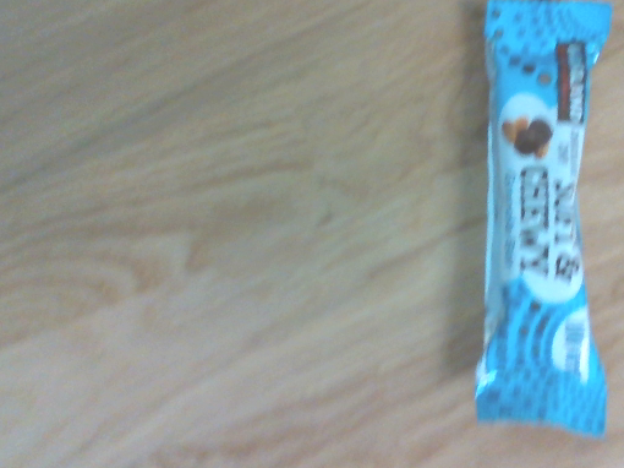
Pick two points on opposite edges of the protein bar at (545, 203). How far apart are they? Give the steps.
True span ≈ 14.4 cm
Edge pixels: (540, 424), (551, 1)
Span in the image = √((551 - 540)² + (424 - 1)²) = 423 px
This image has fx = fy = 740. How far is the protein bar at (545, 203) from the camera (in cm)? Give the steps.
Depth = focal length × true span / span in the image = 740 × 14.4 / 423 = 25.2 cm
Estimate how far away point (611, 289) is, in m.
0.259
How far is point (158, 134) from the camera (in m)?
0.279
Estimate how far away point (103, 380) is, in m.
0.267
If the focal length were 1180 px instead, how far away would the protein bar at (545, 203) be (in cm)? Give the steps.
Depth = focal length × true span / span in the image = 1180 × 14.4 / 423 = 40.2 cm
